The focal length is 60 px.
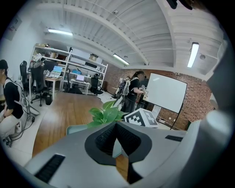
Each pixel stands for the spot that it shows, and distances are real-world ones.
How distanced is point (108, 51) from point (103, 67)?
1037mm

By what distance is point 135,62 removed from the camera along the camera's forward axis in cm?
355.1

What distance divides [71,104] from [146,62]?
11.731 ft

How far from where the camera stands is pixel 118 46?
229.9 cm

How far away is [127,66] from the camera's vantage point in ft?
13.27

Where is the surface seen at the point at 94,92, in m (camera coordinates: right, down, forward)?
(-0.927, 0.038, 2.331)

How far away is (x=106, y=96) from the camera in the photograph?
12.706 feet

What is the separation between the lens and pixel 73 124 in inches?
10.55

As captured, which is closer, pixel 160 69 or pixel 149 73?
pixel 160 69

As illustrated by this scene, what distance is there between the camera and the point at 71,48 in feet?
10.41

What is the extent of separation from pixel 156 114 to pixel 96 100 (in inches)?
102.77

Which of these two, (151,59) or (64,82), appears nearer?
(64,82)

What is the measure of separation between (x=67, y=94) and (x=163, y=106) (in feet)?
7.17

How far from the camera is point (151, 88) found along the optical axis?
1.52 metres

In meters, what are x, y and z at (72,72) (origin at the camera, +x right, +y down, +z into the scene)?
(-1.944, -0.903, 2.044)

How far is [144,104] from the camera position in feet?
7.25

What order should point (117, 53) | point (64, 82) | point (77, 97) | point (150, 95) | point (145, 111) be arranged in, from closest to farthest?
point (145, 111), point (77, 97), point (150, 95), point (64, 82), point (117, 53)
